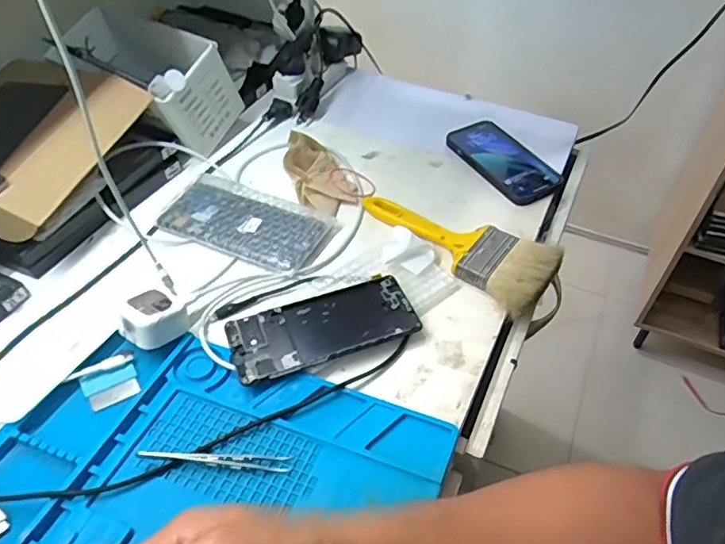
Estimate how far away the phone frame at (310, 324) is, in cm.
49.2
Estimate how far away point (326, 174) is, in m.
0.601
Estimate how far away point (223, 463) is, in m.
0.401
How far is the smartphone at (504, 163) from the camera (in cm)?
68.5
